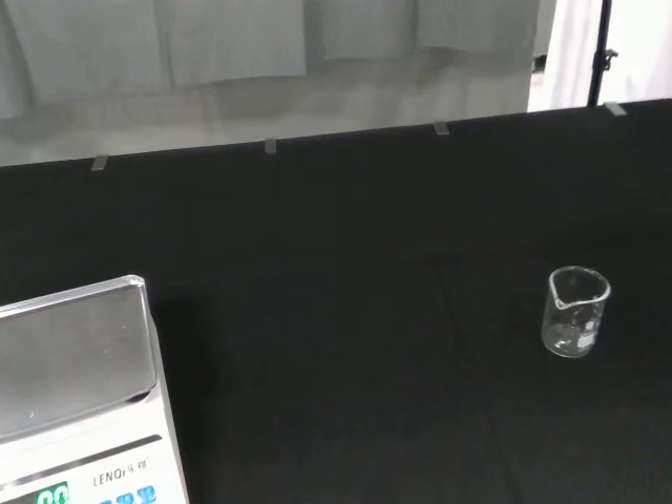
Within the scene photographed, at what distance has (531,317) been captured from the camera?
0.682 metres

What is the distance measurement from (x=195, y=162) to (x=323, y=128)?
1.522 ft

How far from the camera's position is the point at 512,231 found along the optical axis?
798mm

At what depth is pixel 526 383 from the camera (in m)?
0.614

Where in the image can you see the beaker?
(573, 313)

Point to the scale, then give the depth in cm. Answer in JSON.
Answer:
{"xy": [75, 403], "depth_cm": 54.2}

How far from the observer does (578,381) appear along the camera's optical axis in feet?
2.009

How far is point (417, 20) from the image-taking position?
126.1cm

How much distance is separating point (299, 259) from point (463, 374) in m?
0.254

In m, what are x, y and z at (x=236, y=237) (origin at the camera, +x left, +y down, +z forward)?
(0.131, -0.020, 0.823)

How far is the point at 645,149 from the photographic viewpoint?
3.046 ft

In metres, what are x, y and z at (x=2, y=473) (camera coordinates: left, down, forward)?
(0.260, 0.171, 0.501)

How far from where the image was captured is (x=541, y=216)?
0.819 meters

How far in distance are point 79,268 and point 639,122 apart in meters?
0.834

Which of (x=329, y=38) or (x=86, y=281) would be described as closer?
(x=86, y=281)

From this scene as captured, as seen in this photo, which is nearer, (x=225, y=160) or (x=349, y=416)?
(x=349, y=416)

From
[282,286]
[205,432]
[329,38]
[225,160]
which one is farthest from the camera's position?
[329,38]

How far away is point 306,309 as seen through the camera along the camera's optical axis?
2.336ft

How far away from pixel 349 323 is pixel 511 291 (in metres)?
0.186
